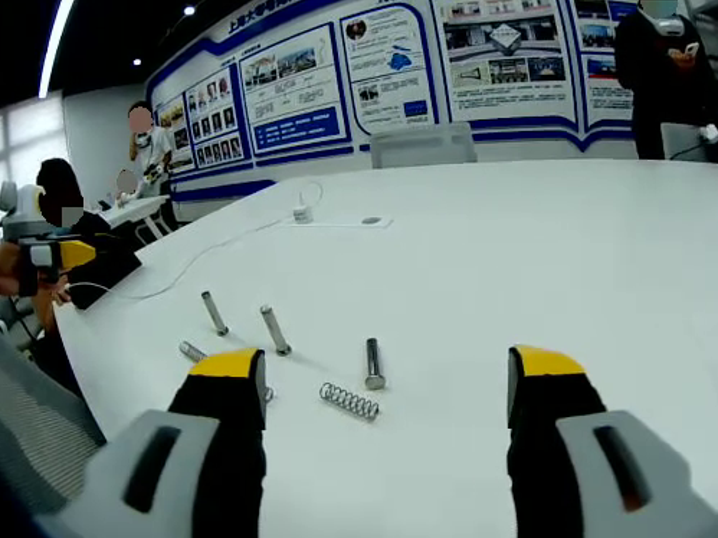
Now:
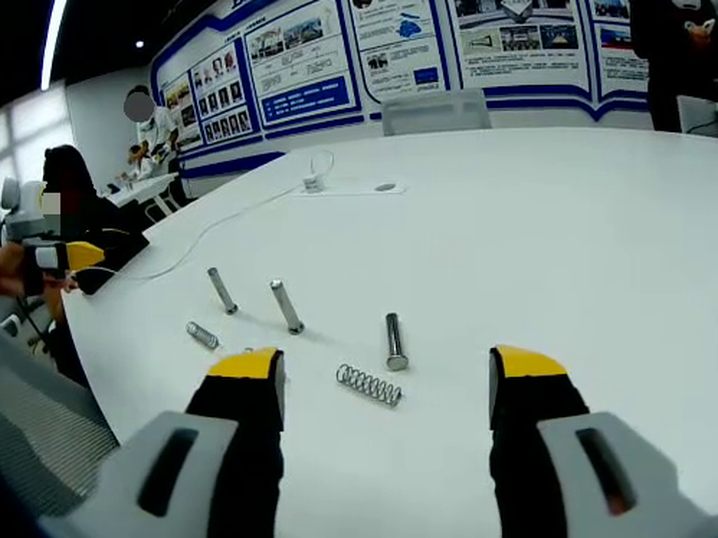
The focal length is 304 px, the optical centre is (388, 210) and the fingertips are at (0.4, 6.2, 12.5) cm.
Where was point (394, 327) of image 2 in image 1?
[374, 350]
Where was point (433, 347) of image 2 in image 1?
[413, 370]
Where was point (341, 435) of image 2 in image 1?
[324, 446]
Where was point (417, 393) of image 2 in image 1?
[396, 411]
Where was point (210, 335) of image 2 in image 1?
[202, 354]
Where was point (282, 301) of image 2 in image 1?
[271, 325]
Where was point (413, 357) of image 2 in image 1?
[390, 378]
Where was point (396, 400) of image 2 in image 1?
[374, 415]
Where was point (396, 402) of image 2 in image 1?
[374, 417]
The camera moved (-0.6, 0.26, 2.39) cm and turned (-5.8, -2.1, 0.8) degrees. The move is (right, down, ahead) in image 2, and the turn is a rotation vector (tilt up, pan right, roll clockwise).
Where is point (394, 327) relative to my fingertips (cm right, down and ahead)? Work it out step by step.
In image 1: (374, 350)
Lens distortion: too large to triangulate
Estimated depth ≈ 24.0 cm
Right of the camera ≈ 0.6 cm
Down from the camera ≈ 9.7 cm
Offset = (right, down, depth) - fingertips = (0.6, 9.7, 24.0) - (0.4, 6.2, 12.5) = (0.2, 3.5, 11.5) cm
If I closed now, would that point be between the fingertips? no
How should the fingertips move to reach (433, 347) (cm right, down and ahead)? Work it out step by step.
In image 1: (413, 370)
Lens distortion: too large to triangulate
Estimated depth ≈ 22.7 cm
Right of the camera ≈ 3.7 cm
Down from the camera ≈ 11.1 cm
Offset = (right, down, depth) - fingertips = (3.7, 11.1, 22.7) - (0.4, 6.2, 12.5) = (3.3, 4.9, 10.2) cm
If I closed now, would that point be between the fingertips? no
